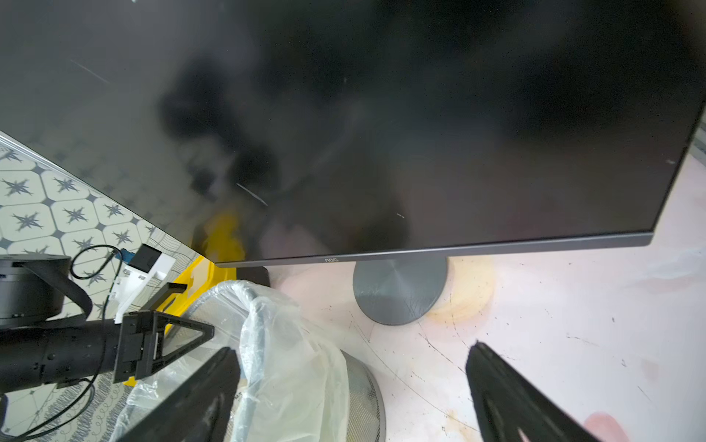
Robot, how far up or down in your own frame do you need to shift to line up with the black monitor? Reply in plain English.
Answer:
The black monitor is 5.8 centimetres up.
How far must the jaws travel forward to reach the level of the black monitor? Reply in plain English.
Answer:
About 13.2 centimetres.
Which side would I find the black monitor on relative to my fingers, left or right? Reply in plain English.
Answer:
Left, judging by the image.
